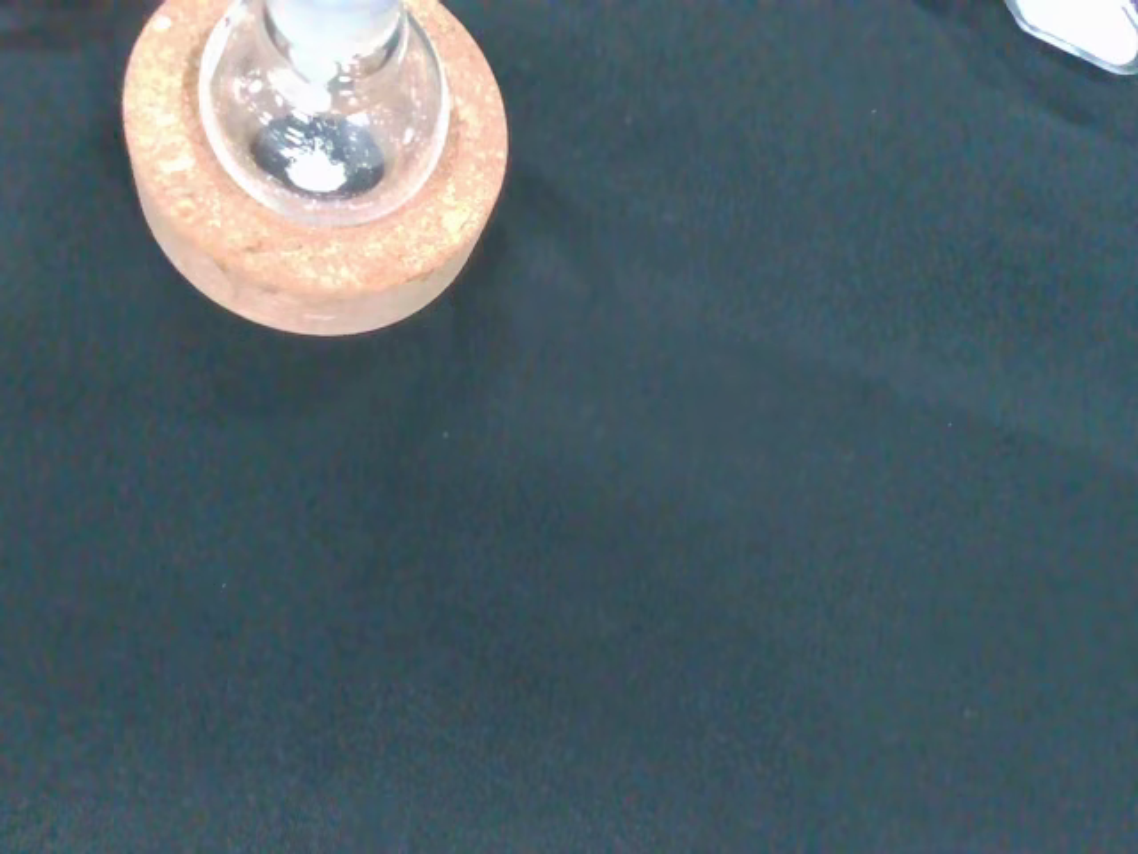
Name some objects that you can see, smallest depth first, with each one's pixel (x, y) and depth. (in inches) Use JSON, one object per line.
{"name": "clear glass flask", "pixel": [324, 112], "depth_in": 8.2}
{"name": "round cork stand", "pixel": [264, 267], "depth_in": 8.6}

